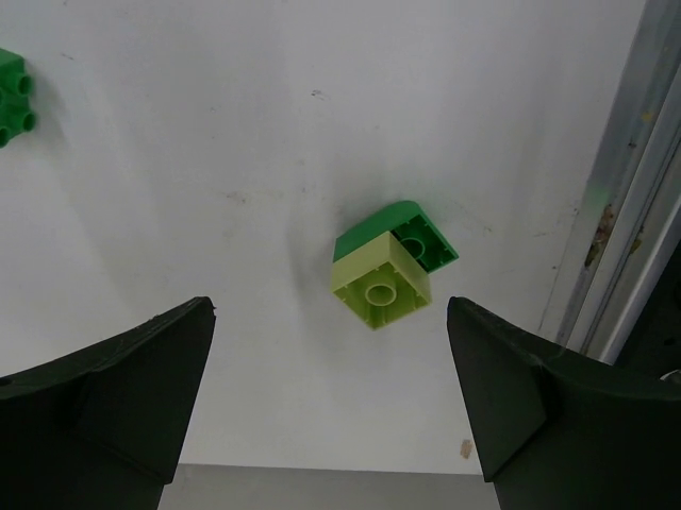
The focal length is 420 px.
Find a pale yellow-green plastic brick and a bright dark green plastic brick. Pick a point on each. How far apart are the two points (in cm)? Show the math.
Pale yellow-green plastic brick: pixel (379, 281), depth ~ 16.7 cm
Bright dark green plastic brick: pixel (17, 119), depth ~ 16.7 cm
Difference in the image plane ~ 16.0 cm
Depth difference = 16.7 - 16.7 = 0.0 cm
Straight-line distance = sqrt(difference in the image plane**2 + depth difference**2) = sqrt(16.0**2 + 0.0**2) = 16.0 cm
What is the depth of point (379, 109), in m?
0.168
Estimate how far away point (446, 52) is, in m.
0.153
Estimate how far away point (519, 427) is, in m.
0.088
